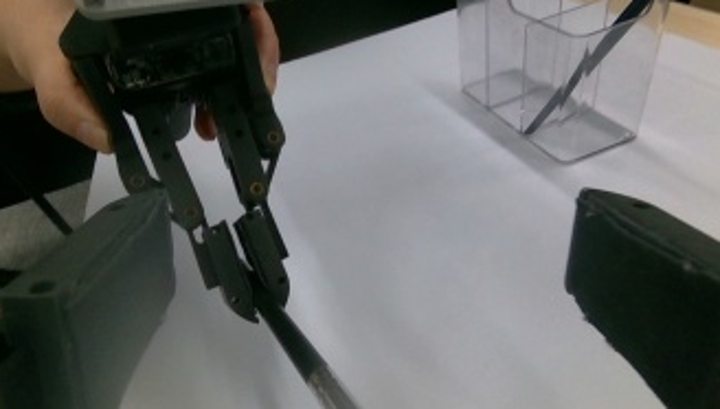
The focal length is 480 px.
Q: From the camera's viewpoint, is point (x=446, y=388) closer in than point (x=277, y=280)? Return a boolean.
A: false
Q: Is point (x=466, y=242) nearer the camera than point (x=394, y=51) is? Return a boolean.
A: true
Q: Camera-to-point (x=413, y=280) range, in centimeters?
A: 25.6
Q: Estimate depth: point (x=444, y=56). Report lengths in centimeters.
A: 44.6
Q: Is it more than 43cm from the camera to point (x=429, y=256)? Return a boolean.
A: false
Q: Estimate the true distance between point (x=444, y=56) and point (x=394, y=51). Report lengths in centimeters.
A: 5.3
